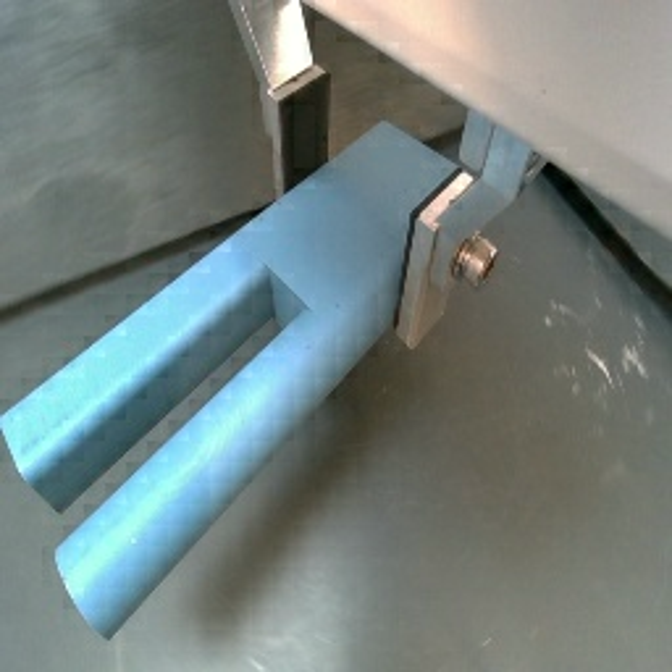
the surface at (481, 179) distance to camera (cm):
10.9
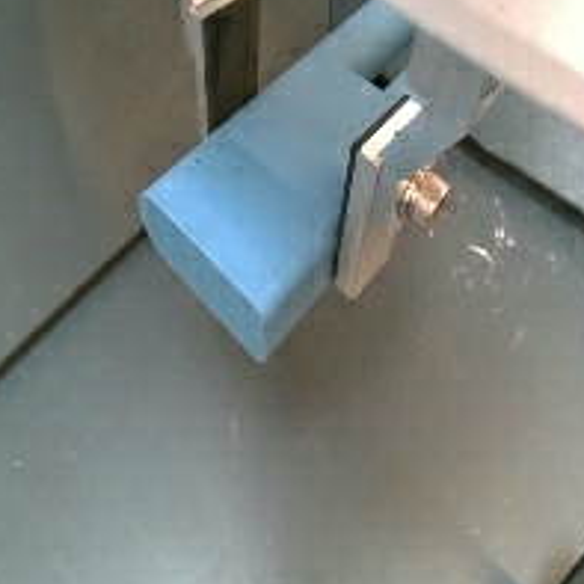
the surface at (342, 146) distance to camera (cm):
14.6
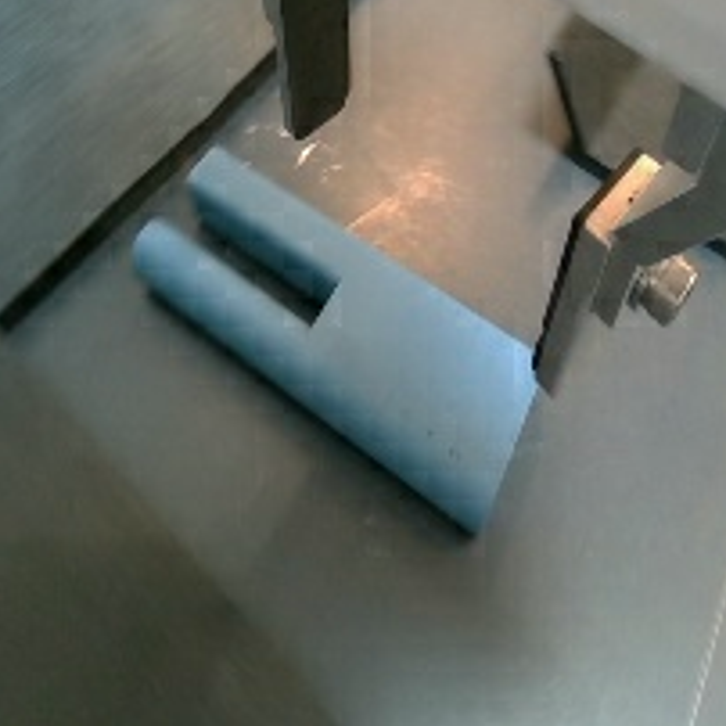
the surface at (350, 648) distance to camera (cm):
17.5
